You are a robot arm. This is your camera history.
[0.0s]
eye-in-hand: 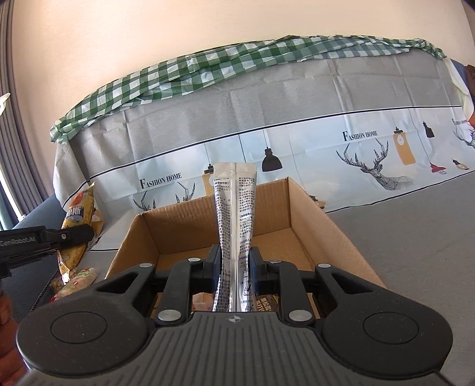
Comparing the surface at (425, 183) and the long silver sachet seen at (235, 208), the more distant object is the surface at (425, 183).
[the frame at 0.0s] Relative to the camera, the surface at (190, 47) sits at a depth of 62.7 centimetres.
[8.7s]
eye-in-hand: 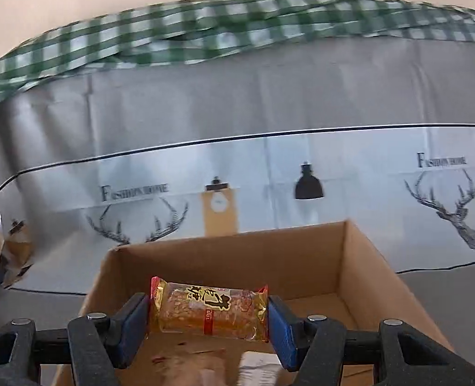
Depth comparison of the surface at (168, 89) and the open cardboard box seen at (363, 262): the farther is the surface at (168, 89).
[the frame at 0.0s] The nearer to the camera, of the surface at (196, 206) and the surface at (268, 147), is the surface at (196, 206).
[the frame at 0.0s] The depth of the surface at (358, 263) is 18.8 centimetres.
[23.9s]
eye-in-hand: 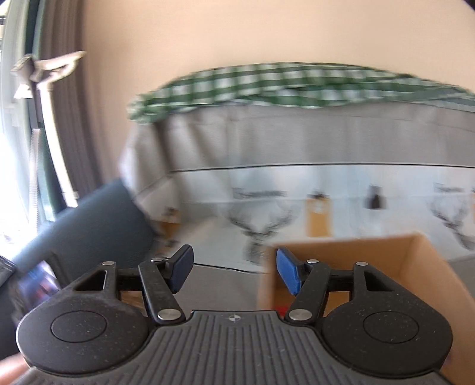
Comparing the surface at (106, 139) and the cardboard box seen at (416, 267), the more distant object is the surface at (106, 139).
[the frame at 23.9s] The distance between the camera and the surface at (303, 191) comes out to 56.0 centimetres.
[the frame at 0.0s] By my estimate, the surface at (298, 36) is 53.5 centimetres from the camera.
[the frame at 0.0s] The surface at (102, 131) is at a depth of 58.4 centimetres.
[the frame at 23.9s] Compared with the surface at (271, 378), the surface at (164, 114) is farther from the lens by 52.4 centimetres.
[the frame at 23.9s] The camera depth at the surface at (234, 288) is 40.0 centimetres.
